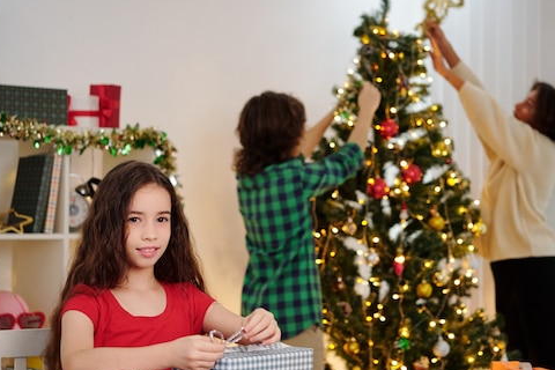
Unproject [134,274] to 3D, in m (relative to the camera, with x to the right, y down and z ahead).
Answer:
(-0.31, 0.19, 2.08)

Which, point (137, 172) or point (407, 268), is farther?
point (407, 268)

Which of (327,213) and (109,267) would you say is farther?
(327,213)

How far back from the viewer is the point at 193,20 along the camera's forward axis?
4.80 metres

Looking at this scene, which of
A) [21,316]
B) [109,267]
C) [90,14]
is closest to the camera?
[109,267]

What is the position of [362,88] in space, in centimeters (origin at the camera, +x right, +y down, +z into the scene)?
(36, -41, 407)

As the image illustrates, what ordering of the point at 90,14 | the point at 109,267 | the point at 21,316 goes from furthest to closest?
the point at 90,14 → the point at 21,316 → the point at 109,267

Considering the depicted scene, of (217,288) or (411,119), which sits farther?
(217,288)

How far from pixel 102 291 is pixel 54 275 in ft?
5.84

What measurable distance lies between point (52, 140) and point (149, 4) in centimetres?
130

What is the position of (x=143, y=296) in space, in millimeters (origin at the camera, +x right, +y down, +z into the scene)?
(-288, 240, 2092)

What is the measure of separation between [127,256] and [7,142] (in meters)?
2.14

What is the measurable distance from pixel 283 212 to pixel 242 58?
56.0 inches

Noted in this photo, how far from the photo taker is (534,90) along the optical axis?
440 cm

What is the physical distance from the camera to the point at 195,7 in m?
4.81

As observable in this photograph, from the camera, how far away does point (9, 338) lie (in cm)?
234

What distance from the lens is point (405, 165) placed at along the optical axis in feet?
13.4

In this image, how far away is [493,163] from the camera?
14.8 ft

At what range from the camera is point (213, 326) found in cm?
221

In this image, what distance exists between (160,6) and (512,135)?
1783 millimetres

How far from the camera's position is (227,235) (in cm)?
489

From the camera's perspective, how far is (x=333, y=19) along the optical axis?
5295mm

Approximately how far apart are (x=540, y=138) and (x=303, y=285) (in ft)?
4.33
